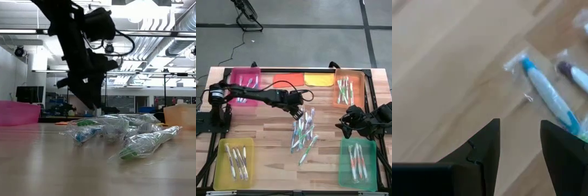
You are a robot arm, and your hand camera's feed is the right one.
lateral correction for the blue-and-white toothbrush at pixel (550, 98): right
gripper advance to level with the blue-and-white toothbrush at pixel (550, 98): 57mm
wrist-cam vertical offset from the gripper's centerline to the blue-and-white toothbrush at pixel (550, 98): up 1mm
